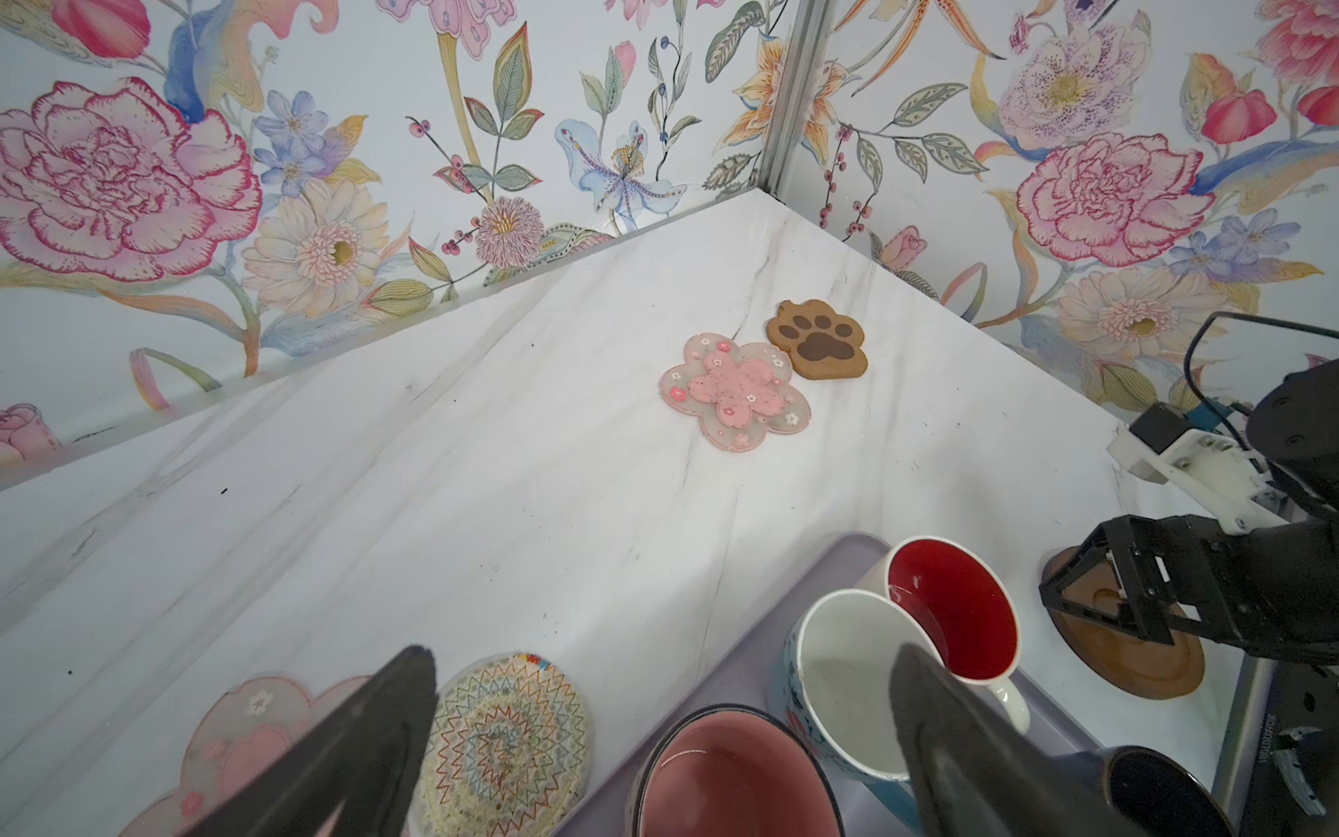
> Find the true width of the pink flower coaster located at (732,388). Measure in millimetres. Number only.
145
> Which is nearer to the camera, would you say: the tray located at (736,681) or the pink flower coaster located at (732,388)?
tray
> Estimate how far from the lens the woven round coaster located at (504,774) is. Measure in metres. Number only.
0.285
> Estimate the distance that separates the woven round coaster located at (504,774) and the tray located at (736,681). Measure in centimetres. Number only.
15.5
